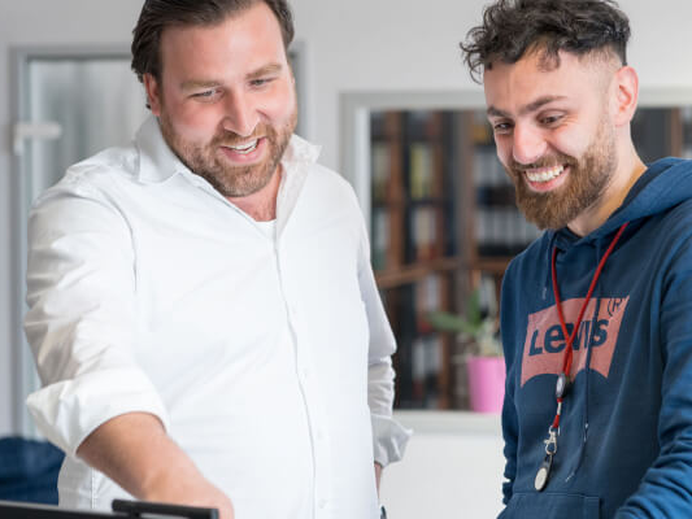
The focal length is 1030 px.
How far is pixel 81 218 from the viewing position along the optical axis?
4.31 feet

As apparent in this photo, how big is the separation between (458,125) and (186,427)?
179 inches

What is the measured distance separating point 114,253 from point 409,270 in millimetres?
4009

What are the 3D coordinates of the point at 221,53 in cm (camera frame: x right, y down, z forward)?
(-16, -27, 136)

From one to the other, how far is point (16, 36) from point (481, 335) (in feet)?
7.10

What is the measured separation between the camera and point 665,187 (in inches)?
44.6

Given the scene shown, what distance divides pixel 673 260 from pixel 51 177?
139 inches

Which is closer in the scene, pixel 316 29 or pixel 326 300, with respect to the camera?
pixel 326 300

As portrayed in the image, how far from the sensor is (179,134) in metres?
1.42

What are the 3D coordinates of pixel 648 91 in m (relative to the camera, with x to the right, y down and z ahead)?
(1.09, -0.61, 3.65)

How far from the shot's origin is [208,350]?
1399 mm

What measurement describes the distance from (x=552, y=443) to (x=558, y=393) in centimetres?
6

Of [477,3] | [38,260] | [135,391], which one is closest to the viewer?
[135,391]

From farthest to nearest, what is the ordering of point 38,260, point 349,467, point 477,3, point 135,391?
1. point 477,3
2. point 349,467
3. point 38,260
4. point 135,391

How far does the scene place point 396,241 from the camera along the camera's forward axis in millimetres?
5224

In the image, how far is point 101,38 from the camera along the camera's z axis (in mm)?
4016

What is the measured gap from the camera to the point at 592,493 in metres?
1.11

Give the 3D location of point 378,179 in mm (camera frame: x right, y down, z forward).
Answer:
(161, -394, 5085)

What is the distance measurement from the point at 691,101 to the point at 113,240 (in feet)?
9.26

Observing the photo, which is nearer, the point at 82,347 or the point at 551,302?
the point at 82,347

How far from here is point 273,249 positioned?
1.51m

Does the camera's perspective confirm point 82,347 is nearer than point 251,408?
Yes

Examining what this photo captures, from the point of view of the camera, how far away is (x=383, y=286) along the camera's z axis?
486 cm
